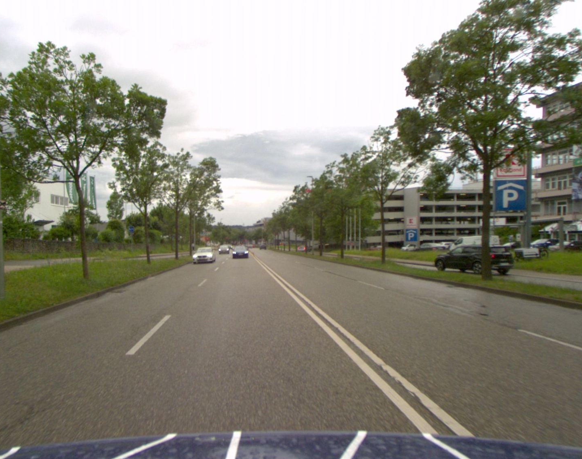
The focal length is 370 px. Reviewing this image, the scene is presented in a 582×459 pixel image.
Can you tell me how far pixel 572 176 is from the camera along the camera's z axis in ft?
226

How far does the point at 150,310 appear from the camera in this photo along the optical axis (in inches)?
362

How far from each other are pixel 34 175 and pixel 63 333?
9.30m

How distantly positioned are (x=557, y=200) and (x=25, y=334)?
267ft

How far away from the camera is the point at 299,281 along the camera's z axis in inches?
648

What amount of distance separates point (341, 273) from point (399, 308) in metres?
11.5

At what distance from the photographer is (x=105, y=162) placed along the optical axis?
1447cm

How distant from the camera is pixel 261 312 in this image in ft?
29.1

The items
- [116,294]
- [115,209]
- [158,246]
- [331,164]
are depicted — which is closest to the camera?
[116,294]

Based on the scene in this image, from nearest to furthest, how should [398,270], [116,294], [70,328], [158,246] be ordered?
1. [70,328]
2. [116,294]
3. [398,270]
4. [158,246]

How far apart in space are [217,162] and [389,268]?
1736 cm

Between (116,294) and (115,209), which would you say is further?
(115,209)

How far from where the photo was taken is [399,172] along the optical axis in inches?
1065

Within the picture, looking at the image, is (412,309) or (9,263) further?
(9,263)

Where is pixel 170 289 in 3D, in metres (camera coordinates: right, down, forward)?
(-4.75, 2.33, 13.73)

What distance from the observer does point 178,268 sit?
2684 centimetres

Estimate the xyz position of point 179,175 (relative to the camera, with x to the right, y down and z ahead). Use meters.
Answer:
(-9.63, -4.52, 30.30)

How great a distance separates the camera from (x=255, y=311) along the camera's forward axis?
895cm

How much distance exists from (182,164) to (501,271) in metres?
25.0

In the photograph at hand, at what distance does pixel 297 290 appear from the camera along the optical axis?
12.9m

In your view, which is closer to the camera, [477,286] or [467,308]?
[467,308]

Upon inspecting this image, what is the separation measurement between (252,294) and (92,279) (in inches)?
278

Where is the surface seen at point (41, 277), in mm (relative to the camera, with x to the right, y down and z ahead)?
(-9281, 1749, 12401)
